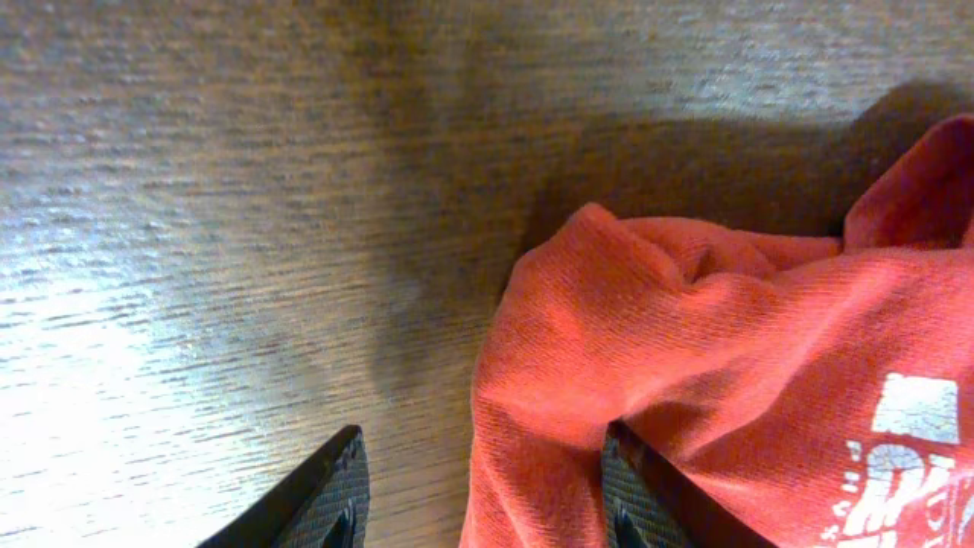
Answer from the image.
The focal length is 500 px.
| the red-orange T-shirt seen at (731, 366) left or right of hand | right |
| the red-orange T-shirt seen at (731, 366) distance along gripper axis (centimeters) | 0.7 |
